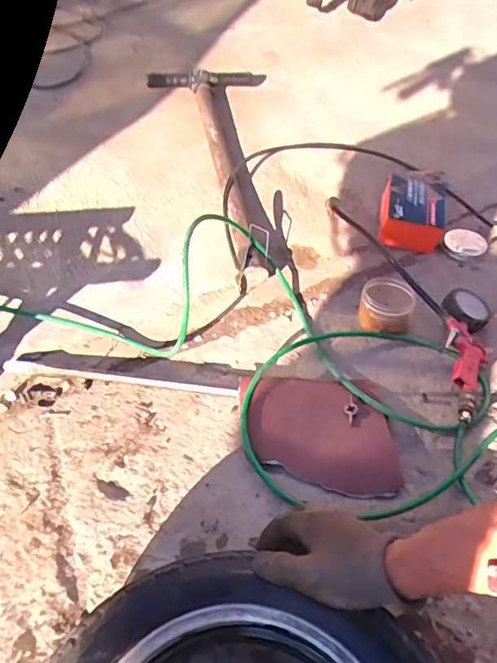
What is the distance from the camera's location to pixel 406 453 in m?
0.68

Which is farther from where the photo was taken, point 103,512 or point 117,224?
point 117,224

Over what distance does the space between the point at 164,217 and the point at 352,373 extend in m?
0.45

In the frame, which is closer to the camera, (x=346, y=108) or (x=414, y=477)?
(x=414, y=477)

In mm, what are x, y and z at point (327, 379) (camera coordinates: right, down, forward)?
(116, 70, 768)

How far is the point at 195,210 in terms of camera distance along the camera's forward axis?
990mm

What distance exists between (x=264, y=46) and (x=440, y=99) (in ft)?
1.52

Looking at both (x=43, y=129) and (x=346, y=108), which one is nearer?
(x=43, y=129)

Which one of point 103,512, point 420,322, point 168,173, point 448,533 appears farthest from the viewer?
point 168,173

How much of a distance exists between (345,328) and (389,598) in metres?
0.49

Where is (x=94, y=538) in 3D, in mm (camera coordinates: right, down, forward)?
(-175, 236, 597)

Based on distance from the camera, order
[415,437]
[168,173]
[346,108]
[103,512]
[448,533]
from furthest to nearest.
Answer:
1. [346,108]
2. [168,173]
3. [415,437]
4. [103,512]
5. [448,533]

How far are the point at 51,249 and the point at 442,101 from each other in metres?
1.01

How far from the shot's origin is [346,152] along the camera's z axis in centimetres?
110.1

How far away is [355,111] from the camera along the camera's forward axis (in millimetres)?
1262

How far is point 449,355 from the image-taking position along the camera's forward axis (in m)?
0.80

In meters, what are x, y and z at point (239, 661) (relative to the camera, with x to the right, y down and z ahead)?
(-0.008, 0.321, 0.510)

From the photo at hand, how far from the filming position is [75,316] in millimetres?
835

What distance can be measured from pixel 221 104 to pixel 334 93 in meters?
0.30

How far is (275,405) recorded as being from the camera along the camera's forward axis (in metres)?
0.71

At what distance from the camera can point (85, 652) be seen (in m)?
0.45

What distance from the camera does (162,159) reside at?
40.66 inches

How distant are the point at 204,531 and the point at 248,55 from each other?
1.18 m
